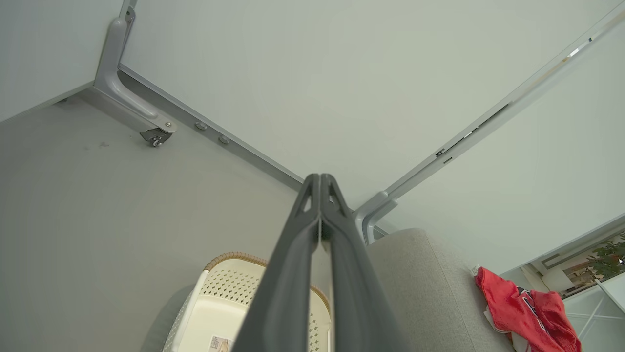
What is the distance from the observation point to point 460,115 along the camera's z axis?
0.72m

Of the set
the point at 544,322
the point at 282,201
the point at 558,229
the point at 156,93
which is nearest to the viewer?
the point at 544,322

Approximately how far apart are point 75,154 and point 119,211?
0.16m

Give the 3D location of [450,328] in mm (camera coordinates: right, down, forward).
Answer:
(271, 313, 460)

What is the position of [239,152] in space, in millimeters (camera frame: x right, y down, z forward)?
(-260, -61, 840)

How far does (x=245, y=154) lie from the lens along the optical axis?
33.55 inches

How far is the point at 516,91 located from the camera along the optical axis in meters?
0.68

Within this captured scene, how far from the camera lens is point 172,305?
16.86 inches

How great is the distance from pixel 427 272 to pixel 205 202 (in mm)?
573

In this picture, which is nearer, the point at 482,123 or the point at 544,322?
the point at 544,322

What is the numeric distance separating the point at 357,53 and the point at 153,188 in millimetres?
595

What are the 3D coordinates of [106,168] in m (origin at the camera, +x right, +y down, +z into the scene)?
(-0.446, -0.002, 0.501)

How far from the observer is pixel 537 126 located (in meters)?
0.74

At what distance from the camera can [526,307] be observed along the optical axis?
0.46 meters

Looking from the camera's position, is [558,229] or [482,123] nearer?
[482,123]

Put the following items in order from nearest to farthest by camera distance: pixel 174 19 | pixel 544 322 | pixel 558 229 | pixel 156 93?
pixel 544 322, pixel 174 19, pixel 156 93, pixel 558 229

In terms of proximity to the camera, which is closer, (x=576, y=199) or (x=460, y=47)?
(x=460, y=47)

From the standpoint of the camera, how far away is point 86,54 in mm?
441

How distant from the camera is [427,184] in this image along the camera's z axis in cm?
87.8

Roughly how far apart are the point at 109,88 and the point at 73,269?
387mm

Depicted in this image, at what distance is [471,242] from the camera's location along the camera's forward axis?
1084 mm

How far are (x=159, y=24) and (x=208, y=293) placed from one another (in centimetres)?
62.5

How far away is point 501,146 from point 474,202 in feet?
0.83
